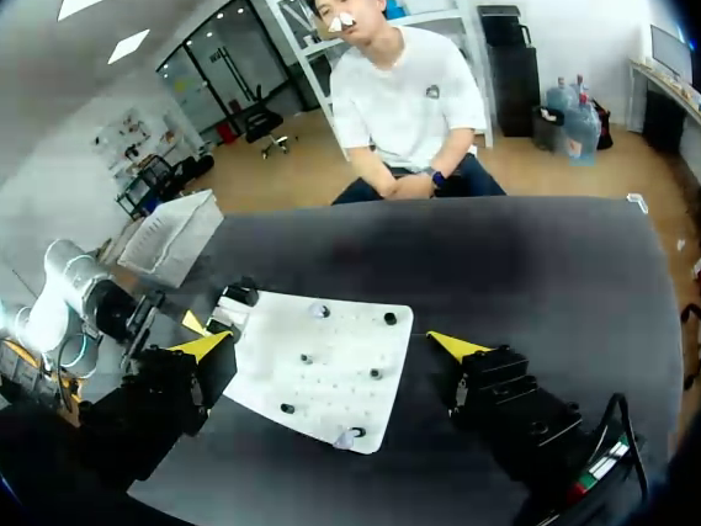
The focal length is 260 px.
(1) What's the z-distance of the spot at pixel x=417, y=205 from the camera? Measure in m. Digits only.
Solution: 0.377
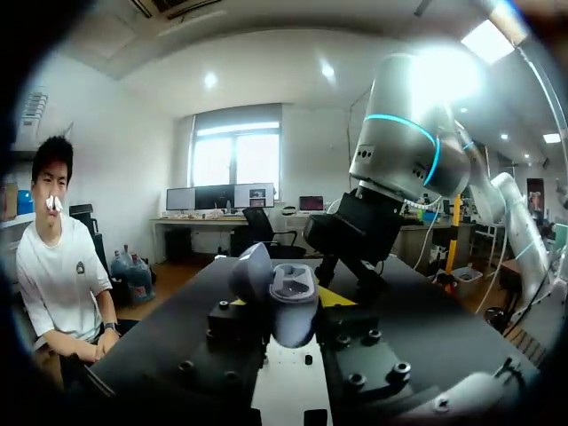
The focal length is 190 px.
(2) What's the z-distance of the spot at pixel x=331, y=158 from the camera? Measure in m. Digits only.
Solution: 2.753
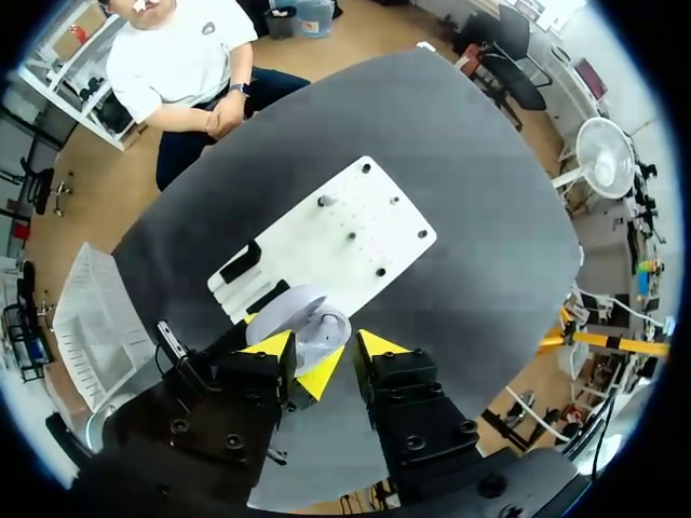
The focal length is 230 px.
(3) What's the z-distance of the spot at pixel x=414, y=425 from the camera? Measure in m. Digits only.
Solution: 0.053
